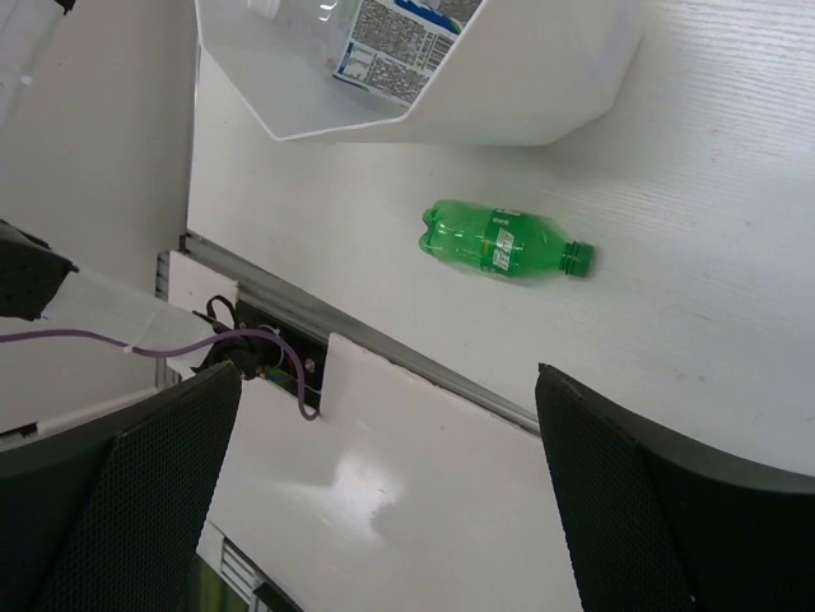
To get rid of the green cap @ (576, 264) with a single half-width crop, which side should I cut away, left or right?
right
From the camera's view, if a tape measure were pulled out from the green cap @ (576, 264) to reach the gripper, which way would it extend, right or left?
left
